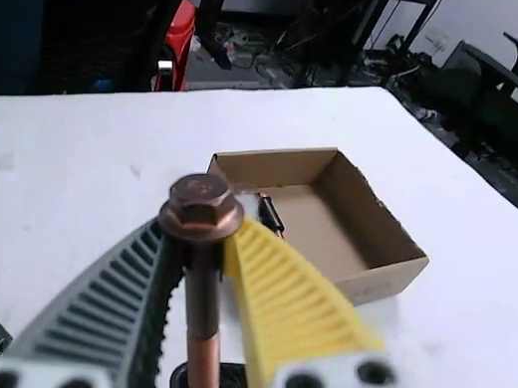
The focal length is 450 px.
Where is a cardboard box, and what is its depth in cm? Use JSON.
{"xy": [333, 216], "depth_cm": 46.9}
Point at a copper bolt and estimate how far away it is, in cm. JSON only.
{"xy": [202, 213], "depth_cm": 11.5}
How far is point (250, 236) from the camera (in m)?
0.11
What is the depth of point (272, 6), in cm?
311.1
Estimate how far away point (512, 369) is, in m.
0.39
